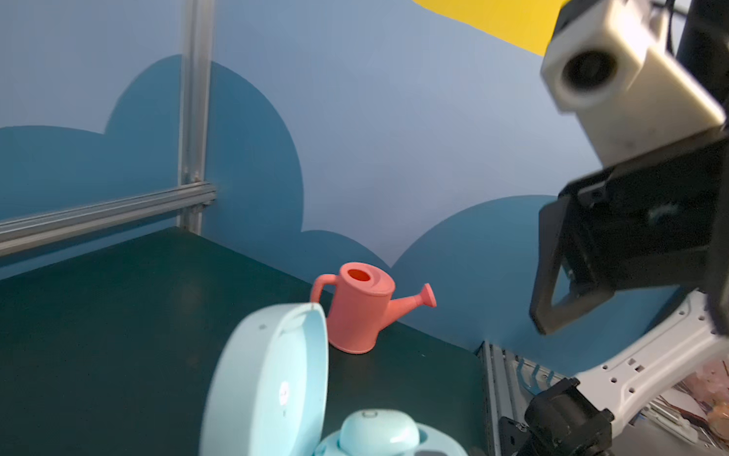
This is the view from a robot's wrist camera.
depth at pixel column 709, row 432 = 614 millimetres.
pixel column 545, row 13 or pixel column 727, row 367 nearer camera = Pixel column 545, row 13.
range to pixel column 184, row 91 = 651 millimetres.
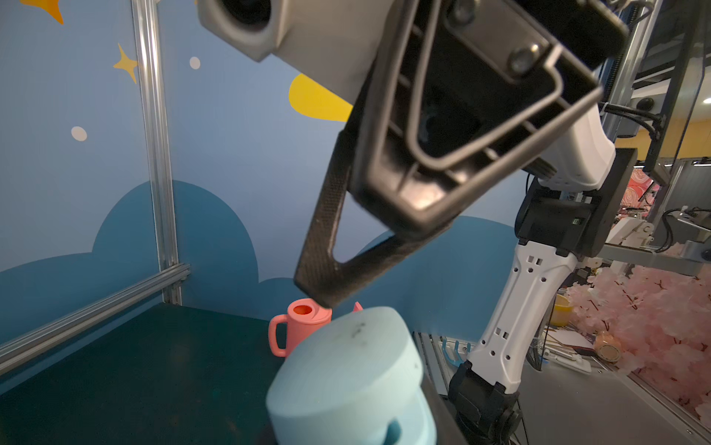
depth at pixel column 421, row 26 = 67 millimetres.
pixel column 249, row 136 or pixel column 532, row 208 nearer camera = Pixel column 532, row 208.
range to pixel column 165, row 197 = 610 millimetres.
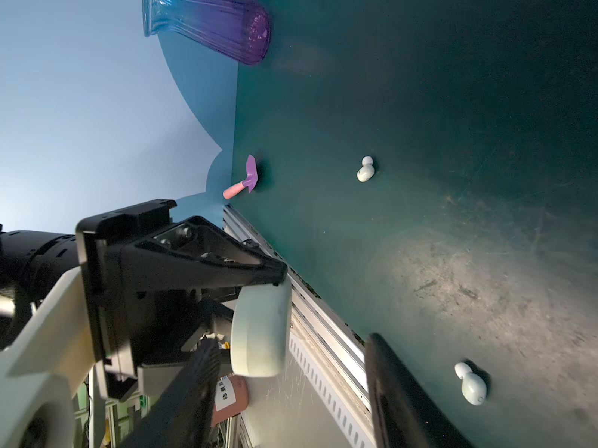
depth at pixel column 151, row 109 = 589 millimetres.
pixel column 449, row 71 or pixel column 521, row 86 nearer camera = Pixel column 521, row 86.
range to pixel column 538, row 191 = 186 millimetres.
